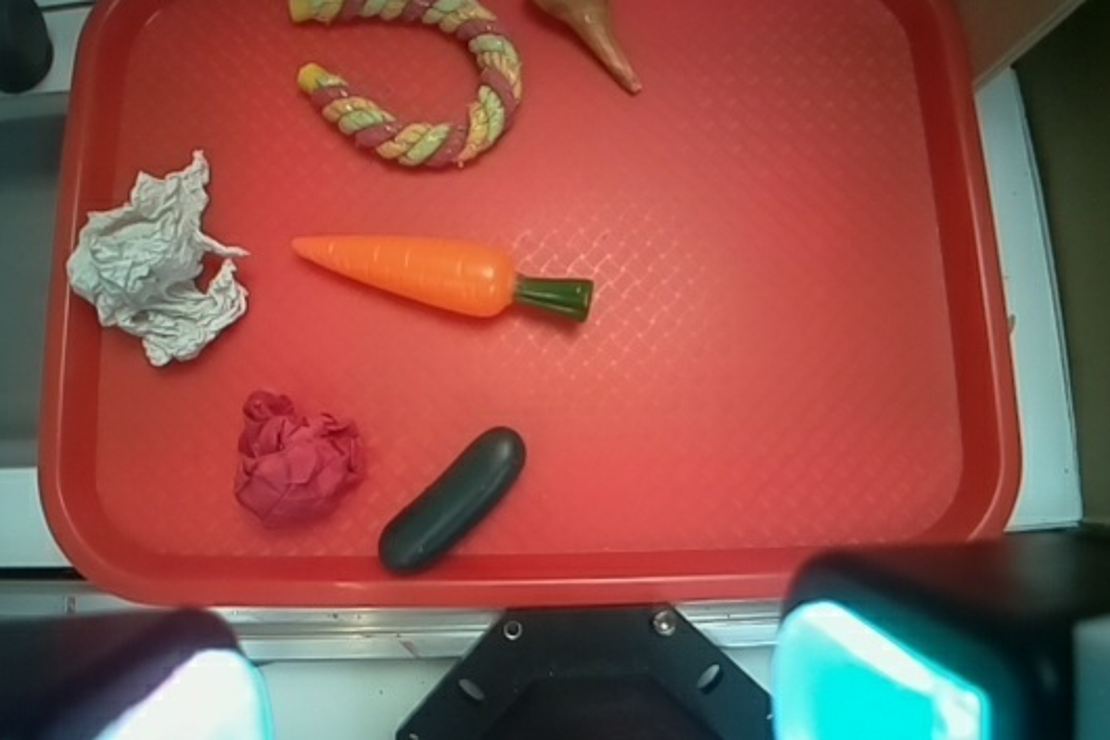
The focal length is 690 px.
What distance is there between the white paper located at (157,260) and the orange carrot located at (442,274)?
4.3 inches.

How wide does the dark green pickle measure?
0.9 inches.

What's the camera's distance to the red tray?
11.6 inches.

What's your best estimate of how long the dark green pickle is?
2.8 inches.

